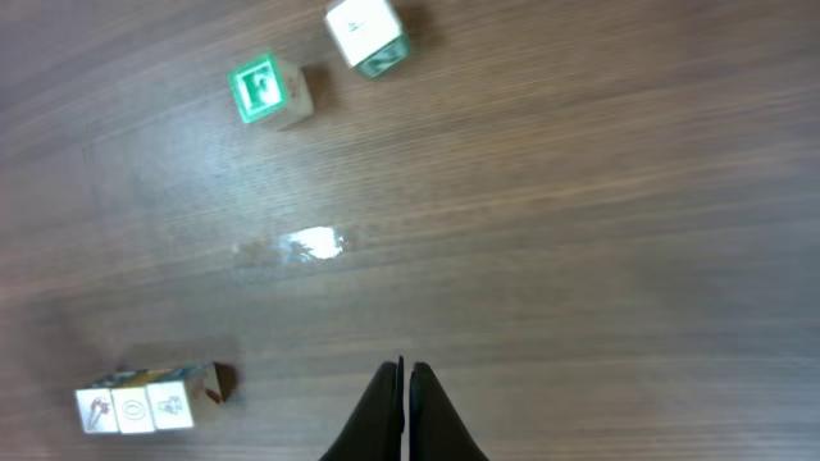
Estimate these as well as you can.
The estimated depth of the cube seen at 269,85 from the camera is 0.217 metres.
The width across the cube seen at 269,85 works out to 0.039 metres.
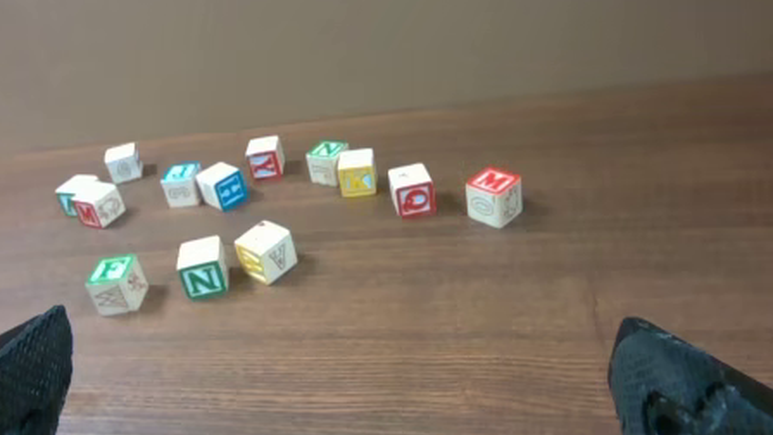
The estimated depth of the small pale cube seen at 202,266 from the camera is 0.387 metres.
The width across the small pale cube seen at 202,266 works out to 0.034 metres.
